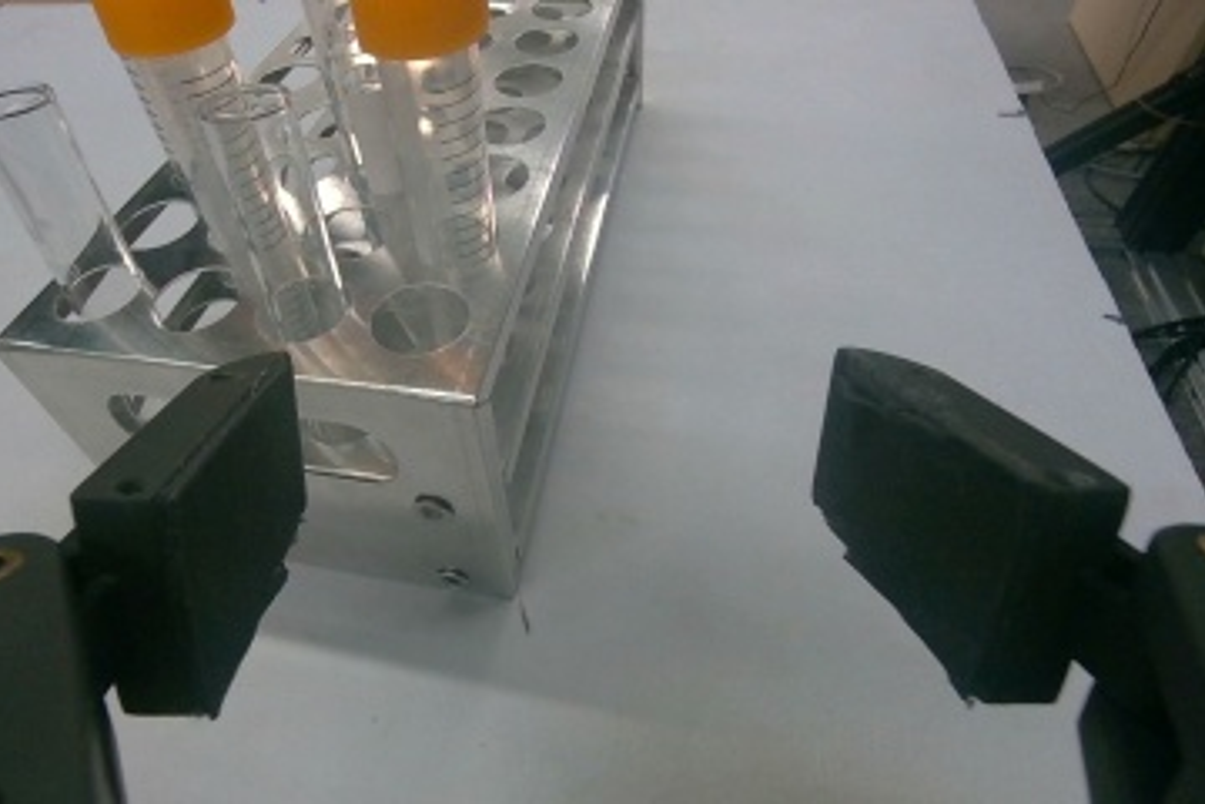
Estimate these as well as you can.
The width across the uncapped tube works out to 0.015 meters.
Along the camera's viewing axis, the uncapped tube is 0.134 meters out.
